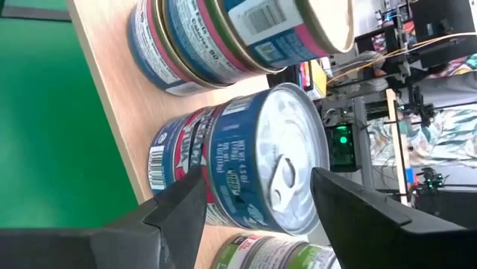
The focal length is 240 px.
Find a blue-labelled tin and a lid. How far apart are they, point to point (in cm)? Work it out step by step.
Blue-labelled tin: pixel (267, 146), depth ≈ 11.2 cm
Lid: pixel (292, 145), depth ≈ 12.9 cm
Offset across the image ≈ 1.5 cm
Depth offset = 12.9 − 11.2 = 1.7 cm
Total distance = √(offset across the image² + depth offset²) = √(1.5² + 1.7²) = 2.3 cm
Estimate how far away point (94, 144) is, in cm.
27.3
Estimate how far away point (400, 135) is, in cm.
232.9
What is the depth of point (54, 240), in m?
0.034
